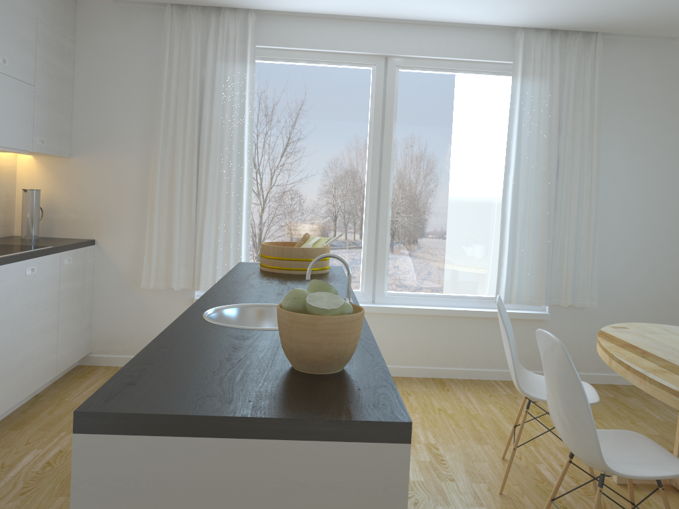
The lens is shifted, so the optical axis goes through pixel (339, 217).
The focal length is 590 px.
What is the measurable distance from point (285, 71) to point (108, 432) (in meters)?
3.78

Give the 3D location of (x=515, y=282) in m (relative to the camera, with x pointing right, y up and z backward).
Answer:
(1.34, -0.49, -4.45)

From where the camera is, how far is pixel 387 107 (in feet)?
14.8

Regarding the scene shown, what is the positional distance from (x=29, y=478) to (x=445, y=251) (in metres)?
3.11

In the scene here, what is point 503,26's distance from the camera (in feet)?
14.7

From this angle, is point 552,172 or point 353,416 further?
point 552,172

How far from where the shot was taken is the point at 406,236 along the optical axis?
4600 mm

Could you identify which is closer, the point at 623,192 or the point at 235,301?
the point at 235,301

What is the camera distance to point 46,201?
4.36 meters

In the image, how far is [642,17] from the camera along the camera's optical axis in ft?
13.3

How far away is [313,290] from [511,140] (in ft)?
11.3

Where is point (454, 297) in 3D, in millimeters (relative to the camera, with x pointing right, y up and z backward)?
(905, -628, -4616)

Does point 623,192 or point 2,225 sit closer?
point 2,225

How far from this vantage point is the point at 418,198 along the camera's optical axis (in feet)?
15.1

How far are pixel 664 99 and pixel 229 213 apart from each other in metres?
3.46

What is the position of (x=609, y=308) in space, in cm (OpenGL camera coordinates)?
(212, -71, -460)

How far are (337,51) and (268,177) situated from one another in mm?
1091

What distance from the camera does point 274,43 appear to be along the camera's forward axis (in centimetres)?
441

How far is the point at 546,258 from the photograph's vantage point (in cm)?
442

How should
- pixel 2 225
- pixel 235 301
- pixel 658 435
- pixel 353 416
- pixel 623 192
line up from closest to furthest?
pixel 353 416
pixel 235 301
pixel 658 435
pixel 2 225
pixel 623 192

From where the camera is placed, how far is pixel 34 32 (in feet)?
12.2

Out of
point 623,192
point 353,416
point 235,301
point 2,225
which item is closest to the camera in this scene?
point 353,416

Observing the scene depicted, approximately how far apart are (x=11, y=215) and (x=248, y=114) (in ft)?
6.19
